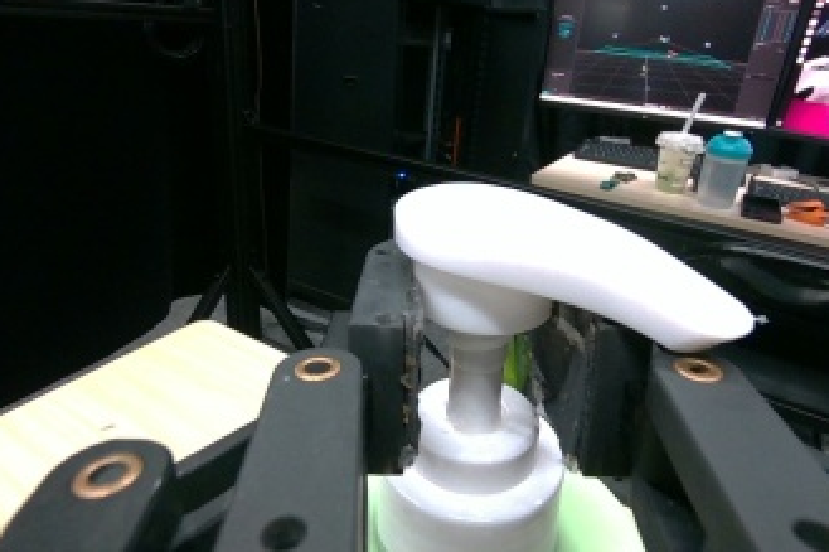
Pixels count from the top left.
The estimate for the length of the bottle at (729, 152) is 16.2 centimeters.
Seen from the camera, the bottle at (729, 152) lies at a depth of 113.8 centimeters.
